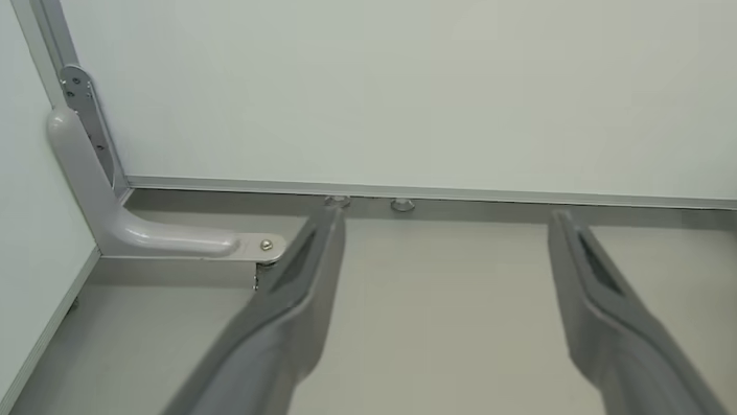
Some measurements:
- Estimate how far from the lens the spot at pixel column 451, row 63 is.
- 0.651 m
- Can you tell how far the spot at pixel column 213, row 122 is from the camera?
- 0.727 m
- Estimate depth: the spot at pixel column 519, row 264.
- 0.768 m
